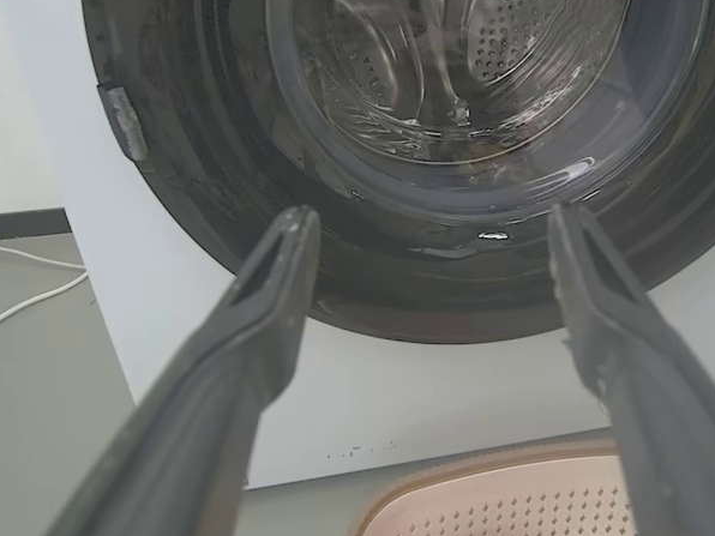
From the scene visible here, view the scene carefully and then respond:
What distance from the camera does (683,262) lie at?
46.0 cm

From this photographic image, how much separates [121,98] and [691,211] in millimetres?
417

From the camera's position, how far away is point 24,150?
1059 millimetres

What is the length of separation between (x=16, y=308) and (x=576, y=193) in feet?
2.879

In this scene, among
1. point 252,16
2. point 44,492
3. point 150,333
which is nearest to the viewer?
point 252,16

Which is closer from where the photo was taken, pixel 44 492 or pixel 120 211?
pixel 120 211

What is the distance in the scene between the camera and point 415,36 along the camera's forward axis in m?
0.441

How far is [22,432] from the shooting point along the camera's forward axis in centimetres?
79.2

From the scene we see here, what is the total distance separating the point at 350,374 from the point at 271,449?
11.7cm

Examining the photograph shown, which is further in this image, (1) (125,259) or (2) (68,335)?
(2) (68,335)

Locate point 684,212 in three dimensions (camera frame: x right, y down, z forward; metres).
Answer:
(0.261, -0.042, 0.438)

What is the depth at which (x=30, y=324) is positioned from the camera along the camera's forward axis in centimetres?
95.8

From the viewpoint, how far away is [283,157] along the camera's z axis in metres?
0.426

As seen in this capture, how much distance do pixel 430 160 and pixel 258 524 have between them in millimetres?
414

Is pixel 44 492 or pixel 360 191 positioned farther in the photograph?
pixel 44 492

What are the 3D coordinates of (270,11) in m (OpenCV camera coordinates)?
(-0.057, -0.165, 0.373)

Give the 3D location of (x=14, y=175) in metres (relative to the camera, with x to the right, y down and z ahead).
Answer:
(-0.586, -0.163, 1.088)

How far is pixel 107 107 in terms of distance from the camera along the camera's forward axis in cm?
36.7

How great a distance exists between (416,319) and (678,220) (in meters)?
0.228

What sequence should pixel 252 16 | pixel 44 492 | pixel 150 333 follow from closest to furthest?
pixel 252 16 → pixel 150 333 → pixel 44 492

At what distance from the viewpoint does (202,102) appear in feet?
1.246

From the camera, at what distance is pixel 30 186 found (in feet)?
3.623

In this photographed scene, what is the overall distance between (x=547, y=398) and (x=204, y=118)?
1.453 ft
